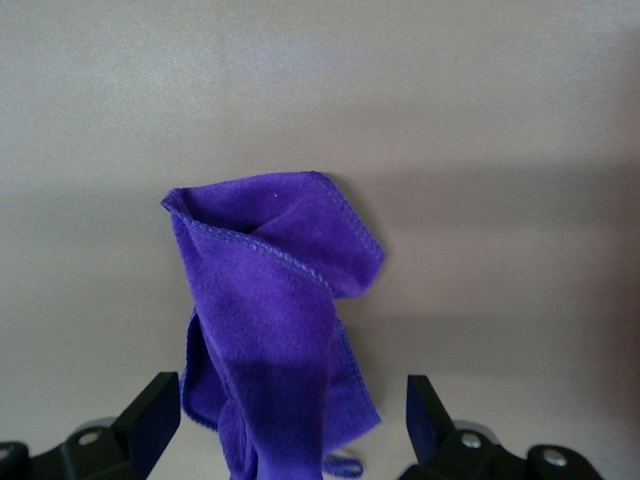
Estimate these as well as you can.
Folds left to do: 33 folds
**Question:** Is the point at (165, 148) located more distant from the camera compared to the crumpled cloth @ (275, 320)?
**Answer:** yes

**Question:** Depth check: which is nearer the camera, the point at (275, 98) or the point at (254, 344)?
**Answer:** the point at (254, 344)

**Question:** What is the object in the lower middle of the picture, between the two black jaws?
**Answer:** It is a crumpled purple cloth with stitched edges.

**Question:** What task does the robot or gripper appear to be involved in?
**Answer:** It seems to be handling or getting ready to pick up a piece of fabric.

**Question:** At what distance from the camera does the point at (614, 316) appear?
**Answer:** ~19.4 centimetres

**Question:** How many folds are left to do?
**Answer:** There are 33 folds left to do.

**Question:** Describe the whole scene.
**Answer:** A bunched-up purple cloth lies on a plain, pale greyish surface with soft bands of shadow across it. Two black gripper jaws reach in from the lower left and lower right, on either side of the cloth.

